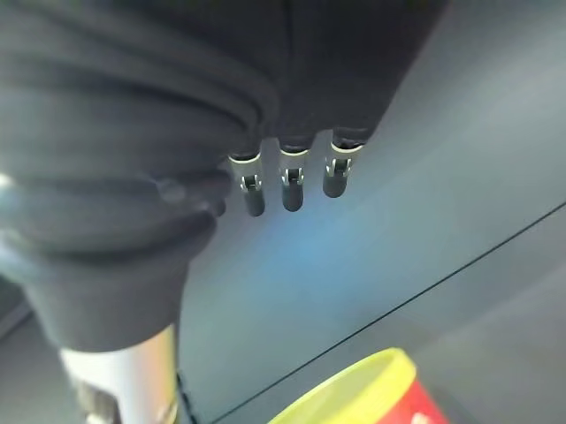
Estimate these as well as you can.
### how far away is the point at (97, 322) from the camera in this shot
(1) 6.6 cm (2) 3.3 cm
1

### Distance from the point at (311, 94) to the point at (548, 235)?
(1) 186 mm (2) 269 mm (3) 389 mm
2

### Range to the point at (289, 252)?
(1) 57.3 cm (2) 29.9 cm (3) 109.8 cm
2

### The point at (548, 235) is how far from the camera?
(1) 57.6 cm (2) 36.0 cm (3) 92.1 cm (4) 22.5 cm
4

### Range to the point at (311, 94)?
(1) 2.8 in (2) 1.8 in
1

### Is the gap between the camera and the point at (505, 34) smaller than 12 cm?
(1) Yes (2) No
2

